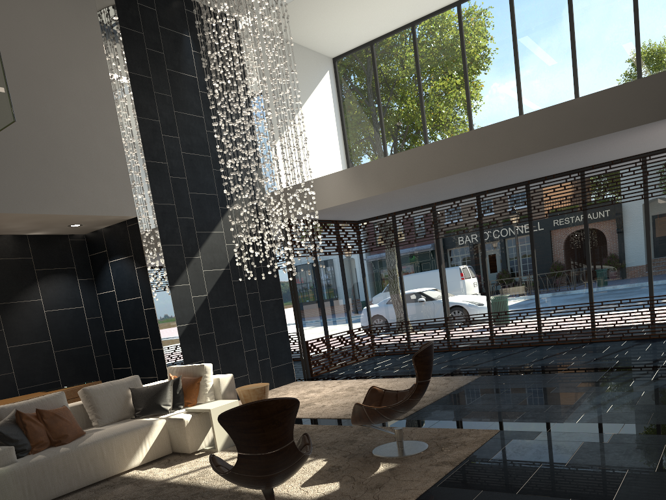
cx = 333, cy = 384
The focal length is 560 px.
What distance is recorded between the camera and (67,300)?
7.94m

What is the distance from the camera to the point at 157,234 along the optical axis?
764 cm

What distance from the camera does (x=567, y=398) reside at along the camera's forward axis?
592cm

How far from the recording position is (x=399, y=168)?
27.1 feet

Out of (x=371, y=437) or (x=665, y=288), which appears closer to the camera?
(x=371, y=437)

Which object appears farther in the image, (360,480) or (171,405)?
(171,405)

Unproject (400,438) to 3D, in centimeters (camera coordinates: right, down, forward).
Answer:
(59, 47, 490)

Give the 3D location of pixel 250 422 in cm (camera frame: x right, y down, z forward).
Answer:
(-45, 21, 309)

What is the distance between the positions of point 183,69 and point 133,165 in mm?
1851

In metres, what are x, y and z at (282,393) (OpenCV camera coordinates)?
(-0.79, 0.14, 8.84)

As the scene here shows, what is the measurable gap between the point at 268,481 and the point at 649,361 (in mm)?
5944

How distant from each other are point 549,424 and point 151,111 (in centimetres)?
652

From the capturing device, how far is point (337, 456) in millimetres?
5022

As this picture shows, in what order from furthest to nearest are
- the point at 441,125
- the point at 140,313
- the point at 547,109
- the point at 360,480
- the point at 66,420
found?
the point at 441,125 > the point at 140,313 > the point at 547,109 > the point at 66,420 > the point at 360,480

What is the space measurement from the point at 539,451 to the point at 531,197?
643 cm

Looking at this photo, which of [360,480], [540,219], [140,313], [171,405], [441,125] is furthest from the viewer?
[441,125]

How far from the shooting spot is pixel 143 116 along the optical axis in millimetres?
7509

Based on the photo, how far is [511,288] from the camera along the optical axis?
9.98m

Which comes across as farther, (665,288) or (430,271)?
(430,271)

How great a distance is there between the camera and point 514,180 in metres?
9.17

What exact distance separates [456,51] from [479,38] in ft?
1.41

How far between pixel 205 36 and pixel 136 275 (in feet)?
11.3

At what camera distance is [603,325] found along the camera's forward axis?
917cm
